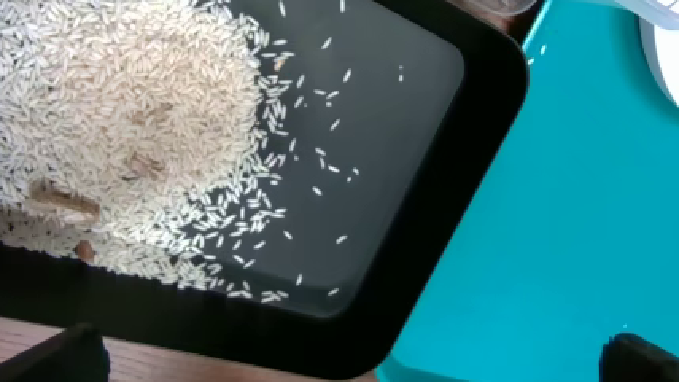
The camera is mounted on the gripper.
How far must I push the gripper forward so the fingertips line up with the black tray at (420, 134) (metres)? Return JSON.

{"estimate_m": 0.18}

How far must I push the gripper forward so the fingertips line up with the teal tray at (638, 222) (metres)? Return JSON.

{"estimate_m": 0.22}

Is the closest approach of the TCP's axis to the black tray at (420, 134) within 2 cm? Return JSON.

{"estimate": false}

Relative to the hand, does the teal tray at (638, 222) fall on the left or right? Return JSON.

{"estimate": "right"}

